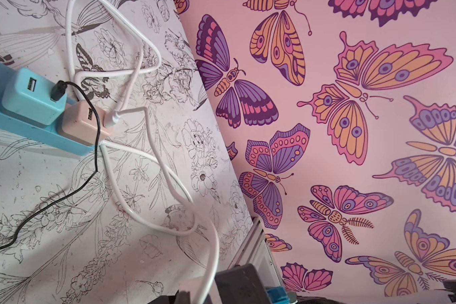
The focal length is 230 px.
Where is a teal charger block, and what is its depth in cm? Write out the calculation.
Position in the image: (28, 101)
Edges: (24, 118), (45, 78)
Apparent size = sqrt((45 - 24)^2 + (118 - 78)^2) = 45 px
True size: about 3.8 cm
Distance from the camera = focal length * true size / apparent size = 230 * 3.8 / 45 = 19.4 cm
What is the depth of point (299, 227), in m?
0.658
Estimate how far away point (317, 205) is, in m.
0.613
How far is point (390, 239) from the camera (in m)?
0.557
